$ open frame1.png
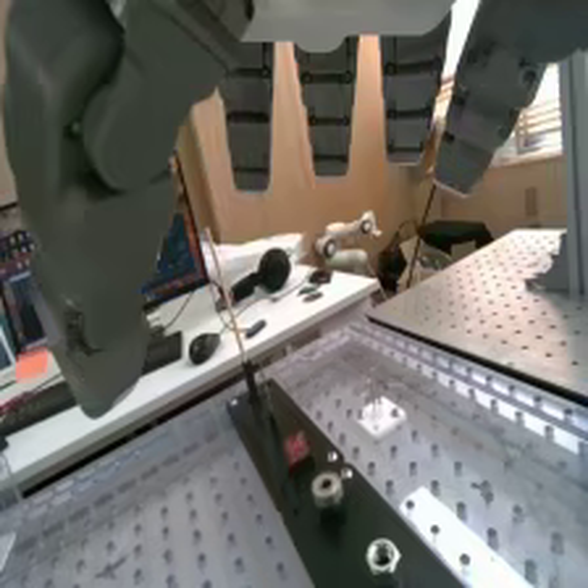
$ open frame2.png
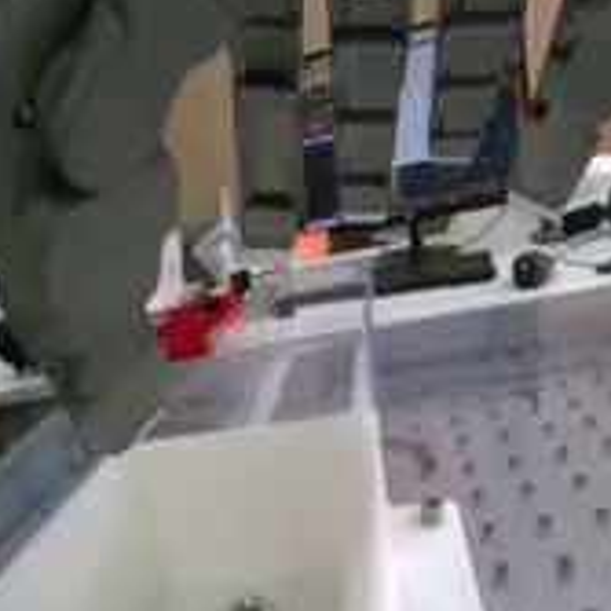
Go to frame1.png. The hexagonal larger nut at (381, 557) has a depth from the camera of 0.215 metres.
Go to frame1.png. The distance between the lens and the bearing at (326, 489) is 0.277 metres.
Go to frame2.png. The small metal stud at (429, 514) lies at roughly 0.213 metres from the camera.
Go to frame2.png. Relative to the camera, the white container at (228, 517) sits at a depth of 0.206 metres.
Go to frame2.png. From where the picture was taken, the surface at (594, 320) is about 0.412 metres away.
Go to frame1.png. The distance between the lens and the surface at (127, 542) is 0.322 metres.
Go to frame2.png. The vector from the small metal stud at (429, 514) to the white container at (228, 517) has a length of 0.086 metres.
